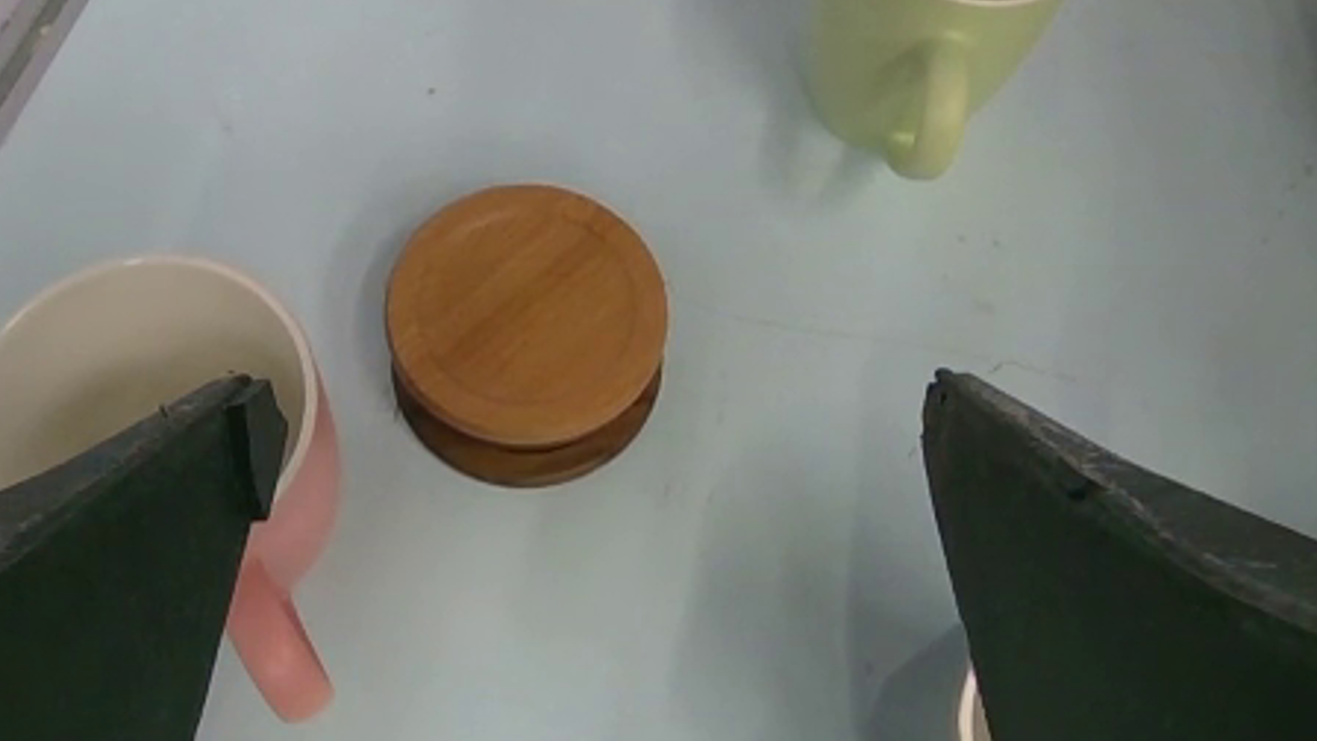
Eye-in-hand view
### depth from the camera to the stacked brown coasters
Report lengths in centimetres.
36.2 cm or so.

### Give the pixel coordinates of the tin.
The camera can't see the tin from here.

